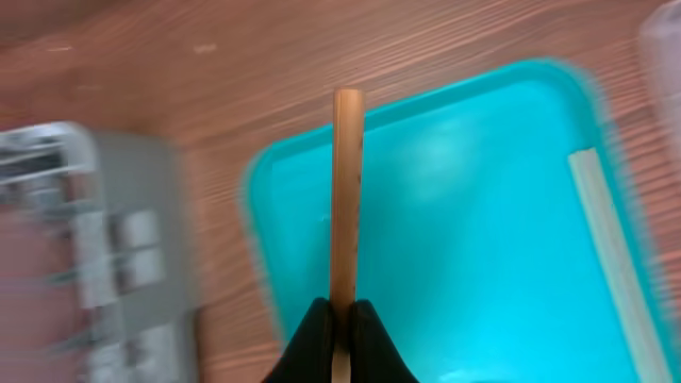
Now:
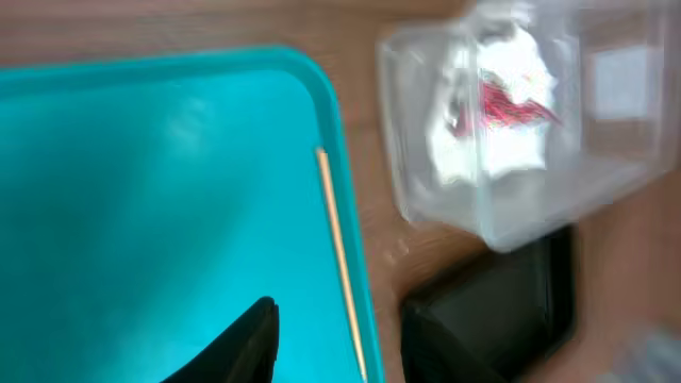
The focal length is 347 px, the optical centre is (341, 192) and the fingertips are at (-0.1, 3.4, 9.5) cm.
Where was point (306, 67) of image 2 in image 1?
[556, 73]
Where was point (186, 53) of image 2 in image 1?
[441, 86]
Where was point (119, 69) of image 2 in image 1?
[392, 108]
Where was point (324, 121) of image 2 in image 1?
[581, 122]
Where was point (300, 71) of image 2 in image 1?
[549, 80]
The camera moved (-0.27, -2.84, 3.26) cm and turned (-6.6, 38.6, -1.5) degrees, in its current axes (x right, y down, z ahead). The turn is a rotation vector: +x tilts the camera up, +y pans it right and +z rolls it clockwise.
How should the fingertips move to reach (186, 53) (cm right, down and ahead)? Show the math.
In image 1: (441, 86)
Lens distortion: small
Corrected for the turn = (441, 86) rotated by (6.6, -38.6, 1.5) degrees = (200, 34)
Shift in y = 34 - 53 = -19 px
Pixels from centre = 34 - 192 = -158 px
Depth = (focal length * move down - pixels from centre * move ahead) / shift = (347 * (-2.84) - (-158) * 3.26) / (-19) = (-985.48 - (-515.08)) / (-19) = -470.4 / (-19) = 24.8 cm
Right of the camera ≈ -11.2 cm
Down from the camera ≈ -10.0 cm
Offset = (right, down, depth) - fingertips = (-11.2, -10.0, 24.8) - (-0.1, 3.4, 9.5) = (-11.1, -13.4, 15.3) cm
Between the fingers? no
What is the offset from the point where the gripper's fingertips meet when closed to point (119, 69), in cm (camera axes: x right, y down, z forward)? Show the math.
In image 1: (392, 108)
Lens distortion: small
Corrected for the turn = (392, 108) rotated by (6.6, -38.6, 1.5) degrees = (139, 45)
Shift in y = 45 - 69 = -24 px
Pixels from centre = 45 - 192 = -147 px
Depth = (focal length * move down - pixels from centre * move ahead) / shift = (347 * (-2.84) - (-147) * 3.26) / (-24) = (-985.48 - (-479.22)) / (-24) = -506.26 / (-24) = 21.1 cm
Right of the camera ≈ -13.7 cm
Down from the camera ≈ -7.6 cm
Offset = (right, down, depth) - fingertips = (-13.7, -7.6, 21.1) - (-0.1, 3.4, 9.5) = (-13.6, -11.0, 11.6) cm
Between the fingers? no
